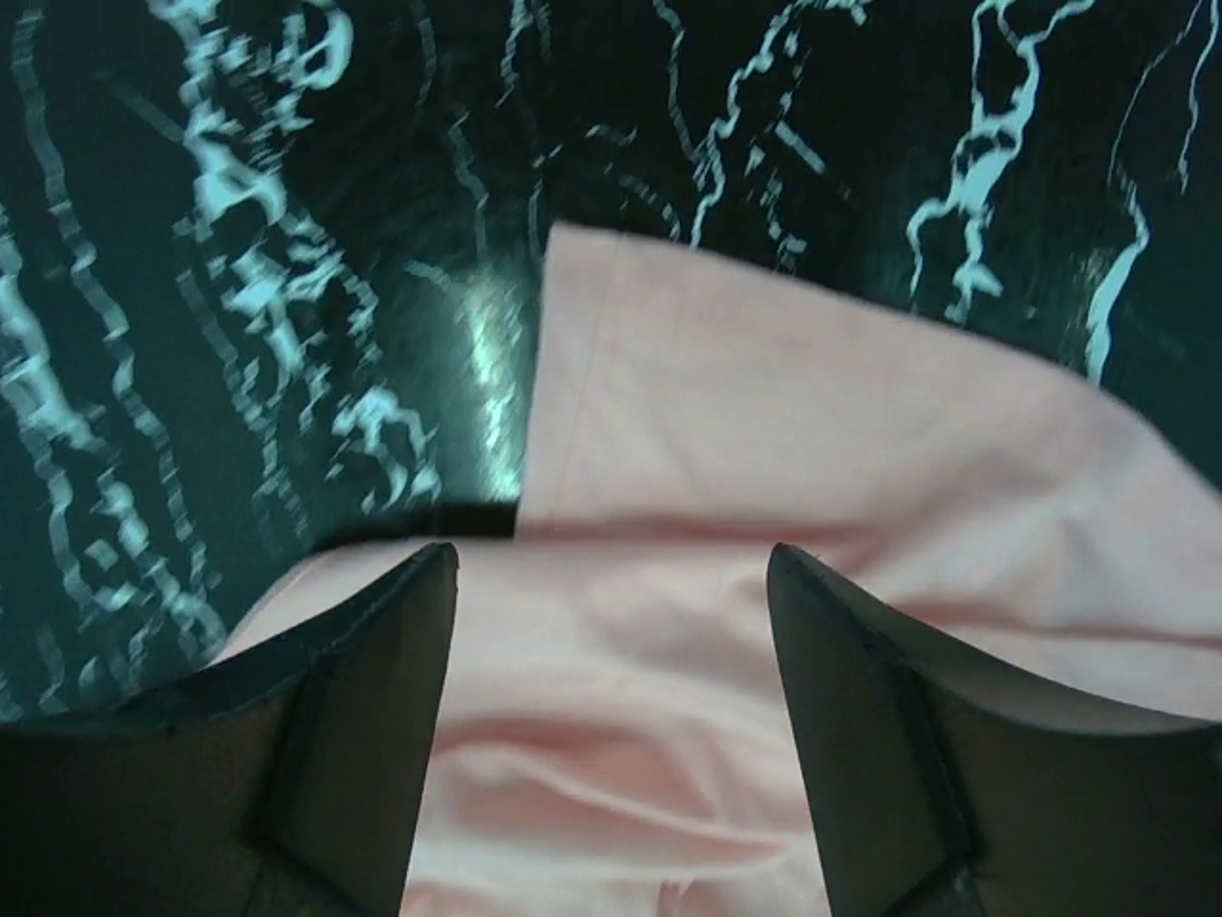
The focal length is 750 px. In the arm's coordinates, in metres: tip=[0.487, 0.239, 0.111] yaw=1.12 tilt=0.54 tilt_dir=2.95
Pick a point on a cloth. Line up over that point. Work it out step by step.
Cloth: at (732, 409)
Where the gripper would land: (659, 423)
Offset right in the picture: about 0.023 m
Offset up in the picture: about 0.006 m
Picture right, in the arm's axes = (cos(yaw), sin(yaw)) = (cos(1.12), sin(1.12)) = (0.436, 0.900)
Picture up, in the arm's axes = (-sin(yaw), cos(yaw)) = (-0.900, 0.436)
Move = offset right * picture right + offset up * picture up = 0.023 * (0.436, 0.900) + 0.006 * (-0.900, 0.436) = (0.005, 0.023) m
Target = tip + move = (0.487, 0.239) + (0.005, 0.023) = (0.492, 0.262) m
Length of the move = sqrt(0.005^2 + 0.023^2) = 0.024 m
Lined up before moving (within 0.02 m)? 0.024 >= 0.02, so no
